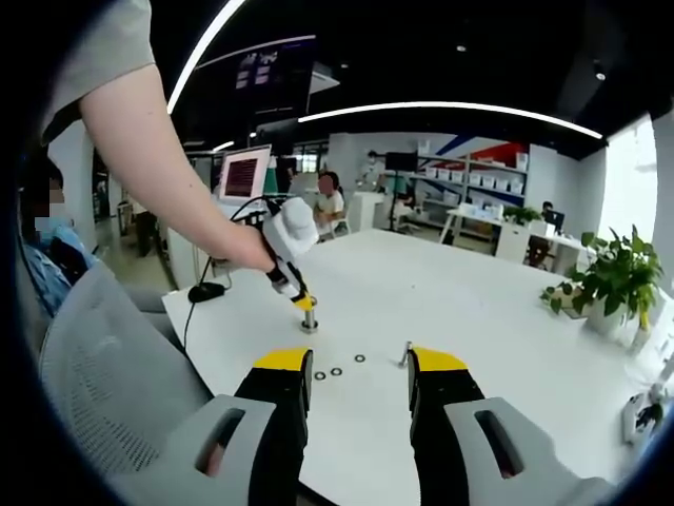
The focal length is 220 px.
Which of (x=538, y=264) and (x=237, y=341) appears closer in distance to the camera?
(x=237, y=341)

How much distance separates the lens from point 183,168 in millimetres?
176

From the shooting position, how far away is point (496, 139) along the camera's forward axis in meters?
3.906

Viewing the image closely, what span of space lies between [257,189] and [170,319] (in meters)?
0.548

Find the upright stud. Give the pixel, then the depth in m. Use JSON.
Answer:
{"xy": [309, 319], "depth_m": 0.422}

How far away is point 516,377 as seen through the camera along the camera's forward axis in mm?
291

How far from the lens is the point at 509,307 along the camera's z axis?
21.13 inches

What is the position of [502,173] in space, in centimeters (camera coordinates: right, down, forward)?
(333.1, -175.9, 394.0)

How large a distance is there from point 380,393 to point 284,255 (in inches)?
10.00

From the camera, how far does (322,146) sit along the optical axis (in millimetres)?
5857

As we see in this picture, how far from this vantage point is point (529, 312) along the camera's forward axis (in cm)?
50.2

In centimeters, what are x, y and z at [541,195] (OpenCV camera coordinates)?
(407.1, -122.7, 342.2)

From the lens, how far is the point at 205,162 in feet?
12.045

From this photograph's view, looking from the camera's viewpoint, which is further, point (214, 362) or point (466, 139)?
point (466, 139)

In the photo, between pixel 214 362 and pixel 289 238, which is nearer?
pixel 289 238

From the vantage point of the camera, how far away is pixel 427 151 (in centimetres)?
495.4

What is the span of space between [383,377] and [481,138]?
18.396 feet

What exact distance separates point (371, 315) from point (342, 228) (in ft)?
6.920
